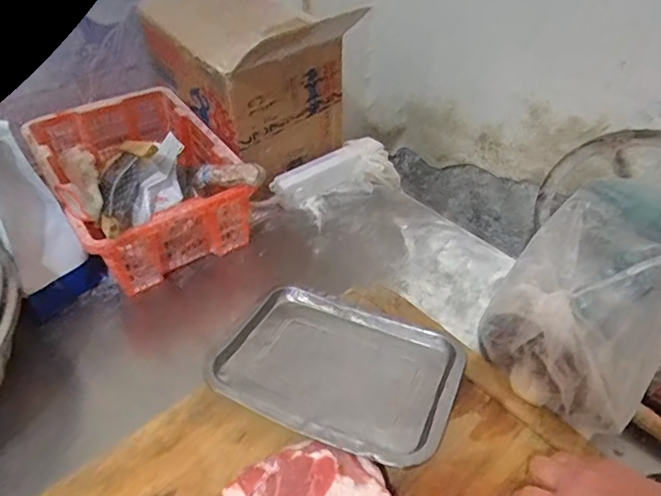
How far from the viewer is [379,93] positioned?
4.351 feet

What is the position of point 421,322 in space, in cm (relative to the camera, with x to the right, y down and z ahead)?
(11.6, 9.4, 65.9)

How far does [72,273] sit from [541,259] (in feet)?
2.06

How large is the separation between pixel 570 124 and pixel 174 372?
781 millimetres

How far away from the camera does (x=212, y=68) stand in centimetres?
78.3

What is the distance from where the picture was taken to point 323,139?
97.4 centimetres

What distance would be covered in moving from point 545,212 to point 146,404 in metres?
0.69

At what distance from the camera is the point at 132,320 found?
834 mm

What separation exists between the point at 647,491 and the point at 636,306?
211mm

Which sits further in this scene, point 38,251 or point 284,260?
point 284,260

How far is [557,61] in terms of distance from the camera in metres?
0.83

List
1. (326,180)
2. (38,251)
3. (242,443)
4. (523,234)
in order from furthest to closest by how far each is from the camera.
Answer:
(523,234) → (326,180) → (38,251) → (242,443)

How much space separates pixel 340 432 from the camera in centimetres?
51.5

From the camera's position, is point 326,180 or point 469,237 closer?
point 469,237

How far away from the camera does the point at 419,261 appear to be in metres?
0.84

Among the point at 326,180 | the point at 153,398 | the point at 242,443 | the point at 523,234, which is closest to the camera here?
the point at 242,443

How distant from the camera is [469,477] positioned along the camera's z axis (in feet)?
1.67

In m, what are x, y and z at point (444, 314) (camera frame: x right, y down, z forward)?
(0.163, 0.095, 0.742)

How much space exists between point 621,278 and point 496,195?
62.1 centimetres

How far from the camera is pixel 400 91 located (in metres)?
1.27

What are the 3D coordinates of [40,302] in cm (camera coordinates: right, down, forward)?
(-39.2, 7.4, 73.6)

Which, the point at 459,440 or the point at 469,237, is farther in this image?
the point at 469,237

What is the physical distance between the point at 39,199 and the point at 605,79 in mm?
855
